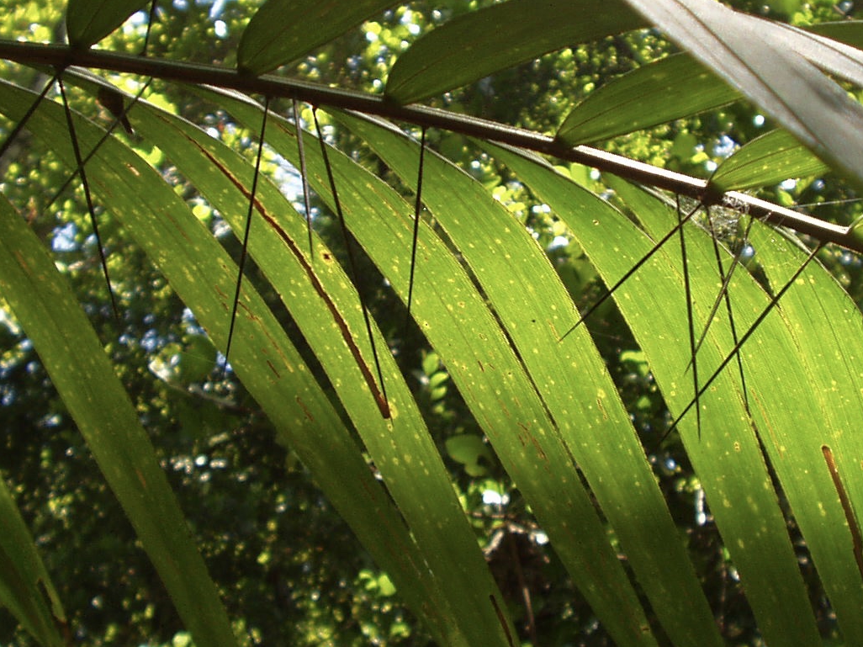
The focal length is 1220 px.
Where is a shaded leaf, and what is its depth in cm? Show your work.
Pixel: (502, 40)
Edges: (386, 78), (623, 6)
Span in pixels = sqrt((623 - 386)**2 + (78 - 6)**2) = 248 px
Actual span ~ 8.8 cm
Depth = focal length * actual span / span in pixels = 1220 * 8.8 / 248 = 43.3 cm
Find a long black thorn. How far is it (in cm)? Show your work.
Pixel: (352, 264)
Edges: (312, 108), (388, 417)
Span in pixels = sqrt((388 - 312)**2 + (417 - 108)**2) = 318 px
Actual span ~ 12.1 cm
Depth = focal length * actual span / span in pixels = 1220 * 12.1 / 318 = 46.4 cm
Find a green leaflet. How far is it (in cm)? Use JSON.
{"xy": [82, 390], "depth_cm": 53.8}
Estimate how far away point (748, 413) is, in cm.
53.6
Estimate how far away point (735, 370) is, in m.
0.540
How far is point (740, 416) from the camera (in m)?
0.538
